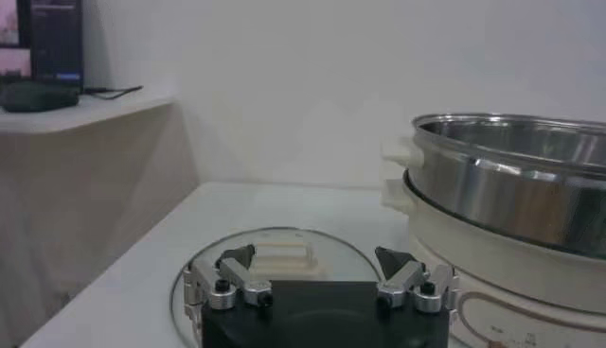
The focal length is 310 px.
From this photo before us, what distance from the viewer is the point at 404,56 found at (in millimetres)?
663

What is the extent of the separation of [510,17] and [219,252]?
0.72 meters

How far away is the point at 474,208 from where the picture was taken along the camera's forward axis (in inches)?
11.24

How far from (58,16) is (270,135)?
0.54 metres

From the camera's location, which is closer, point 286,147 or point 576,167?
point 576,167

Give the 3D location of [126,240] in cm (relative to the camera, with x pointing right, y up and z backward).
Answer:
(-50.6, -17.6, -88.8)

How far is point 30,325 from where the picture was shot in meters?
1.04

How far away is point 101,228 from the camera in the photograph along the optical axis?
885 mm

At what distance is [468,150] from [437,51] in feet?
1.50

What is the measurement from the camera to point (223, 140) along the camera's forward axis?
765 millimetres

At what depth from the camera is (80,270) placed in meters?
0.94

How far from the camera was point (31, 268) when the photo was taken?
37.81 inches

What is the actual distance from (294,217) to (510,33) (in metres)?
0.58

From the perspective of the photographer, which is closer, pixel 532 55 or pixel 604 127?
pixel 604 127

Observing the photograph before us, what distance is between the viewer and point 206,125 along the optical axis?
75.9 cm

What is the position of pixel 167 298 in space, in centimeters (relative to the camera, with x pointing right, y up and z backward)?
(-18.0, -15.7, -41.0)

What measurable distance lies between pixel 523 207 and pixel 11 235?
4.144ft

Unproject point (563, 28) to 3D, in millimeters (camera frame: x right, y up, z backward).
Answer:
(516, 297, -614)

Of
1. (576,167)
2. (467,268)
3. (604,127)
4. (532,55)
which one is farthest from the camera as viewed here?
(532,55)

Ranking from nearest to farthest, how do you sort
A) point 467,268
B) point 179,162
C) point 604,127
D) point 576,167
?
point 576,167, point 467,268, point 604,127, point 179,162

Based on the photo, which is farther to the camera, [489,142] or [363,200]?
[363,200]

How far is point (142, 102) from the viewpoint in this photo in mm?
623

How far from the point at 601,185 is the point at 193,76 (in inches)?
28.86
